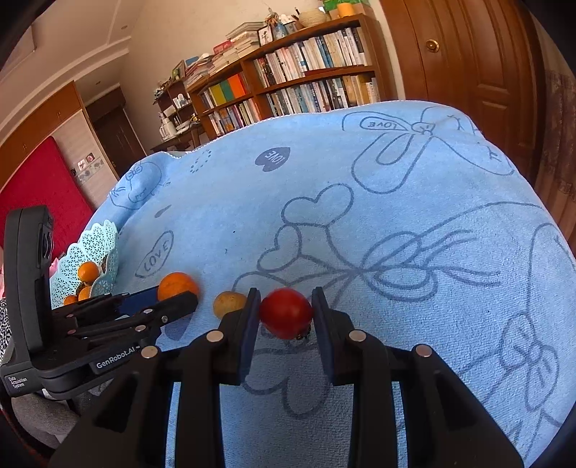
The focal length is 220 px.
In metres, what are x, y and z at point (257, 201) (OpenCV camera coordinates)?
(-0.036, -0.044, 0.269)

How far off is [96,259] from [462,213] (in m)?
0.540

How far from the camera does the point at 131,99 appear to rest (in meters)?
3.109

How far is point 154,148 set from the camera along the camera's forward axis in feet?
7.696

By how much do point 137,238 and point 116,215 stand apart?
12.4 centimetres

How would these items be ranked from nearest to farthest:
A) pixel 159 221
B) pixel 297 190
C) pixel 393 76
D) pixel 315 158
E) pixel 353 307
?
1. pixel 353 307
2. pixel 297 190
3. pixel 315 158
4. pixel 159 221
5. pixel 393 76

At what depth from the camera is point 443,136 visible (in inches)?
9.01

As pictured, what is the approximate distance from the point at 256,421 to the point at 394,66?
1.348 meters

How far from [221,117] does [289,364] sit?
1989 mm

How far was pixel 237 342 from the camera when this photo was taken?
7.7 cm

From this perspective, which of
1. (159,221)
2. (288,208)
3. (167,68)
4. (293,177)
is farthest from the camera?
(167,68)

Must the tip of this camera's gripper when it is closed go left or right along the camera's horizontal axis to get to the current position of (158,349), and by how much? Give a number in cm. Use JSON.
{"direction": "left", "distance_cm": 4.9}

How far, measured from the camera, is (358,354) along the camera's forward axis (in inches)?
2.73

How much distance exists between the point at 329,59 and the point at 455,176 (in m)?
1.068

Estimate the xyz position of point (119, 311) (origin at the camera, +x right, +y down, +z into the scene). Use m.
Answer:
(-0.149, 0.067, 0.148)

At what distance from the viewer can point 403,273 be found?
144 mm

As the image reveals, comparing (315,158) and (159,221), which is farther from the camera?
(159,221)

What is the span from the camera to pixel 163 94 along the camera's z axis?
2007 millimetres

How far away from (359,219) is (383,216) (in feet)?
0.076

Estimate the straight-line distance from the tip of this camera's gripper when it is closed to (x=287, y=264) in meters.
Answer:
0.059

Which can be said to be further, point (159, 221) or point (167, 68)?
point (167, 68)

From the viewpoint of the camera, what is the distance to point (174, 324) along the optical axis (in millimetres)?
176

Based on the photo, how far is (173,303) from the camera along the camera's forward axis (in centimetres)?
14.9

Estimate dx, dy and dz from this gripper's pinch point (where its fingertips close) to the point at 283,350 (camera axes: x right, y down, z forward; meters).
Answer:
(-0.003, 0.039, 0.005)

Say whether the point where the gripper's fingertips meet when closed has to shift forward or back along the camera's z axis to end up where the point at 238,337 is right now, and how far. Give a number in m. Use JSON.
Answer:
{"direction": "back", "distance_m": 0.049}

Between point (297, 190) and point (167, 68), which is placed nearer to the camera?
point (297, 190)

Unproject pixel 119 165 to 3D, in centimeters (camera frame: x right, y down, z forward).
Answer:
(-407.0, -175.0, 406.3)
